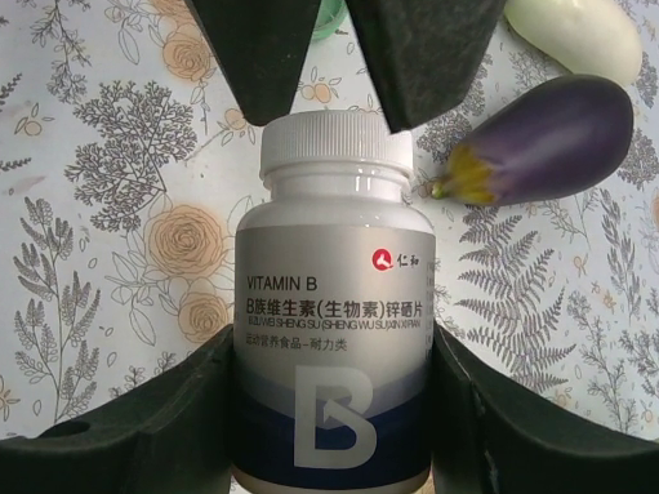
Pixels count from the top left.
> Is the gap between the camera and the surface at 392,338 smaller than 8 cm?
no
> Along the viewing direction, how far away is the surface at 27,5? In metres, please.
~0.261 m
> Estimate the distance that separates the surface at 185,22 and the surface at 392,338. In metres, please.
~0.255 m
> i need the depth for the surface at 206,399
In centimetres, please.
~10.0 cm
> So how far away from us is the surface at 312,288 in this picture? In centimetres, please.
~10.5 cm
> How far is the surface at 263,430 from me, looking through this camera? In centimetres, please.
~10.8 cm
